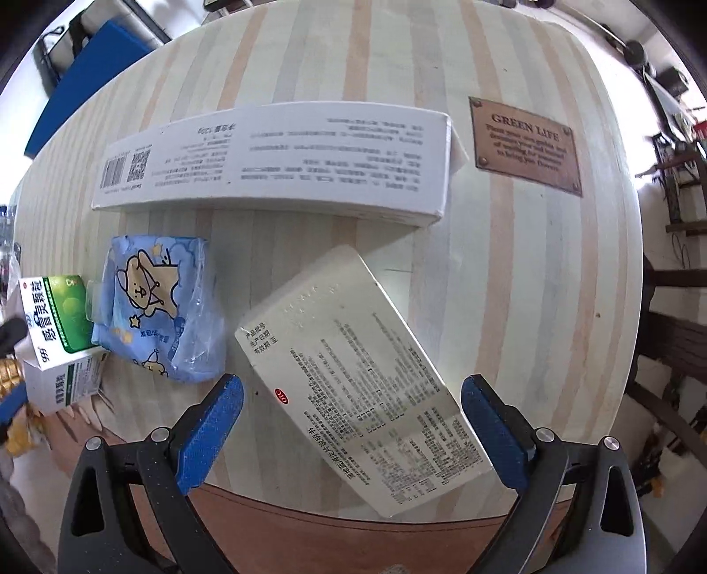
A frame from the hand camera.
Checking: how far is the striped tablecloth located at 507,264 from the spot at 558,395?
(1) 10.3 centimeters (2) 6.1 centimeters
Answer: (1) 10.3 centimeters
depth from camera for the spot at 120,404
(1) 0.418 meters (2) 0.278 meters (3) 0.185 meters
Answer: (3) 0.185 meters
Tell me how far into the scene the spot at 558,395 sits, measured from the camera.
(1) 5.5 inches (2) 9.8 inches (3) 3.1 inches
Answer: (1) 5.5 inches
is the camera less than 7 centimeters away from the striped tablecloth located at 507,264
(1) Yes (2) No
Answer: (2) No
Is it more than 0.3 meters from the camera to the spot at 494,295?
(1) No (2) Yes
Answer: (1) No
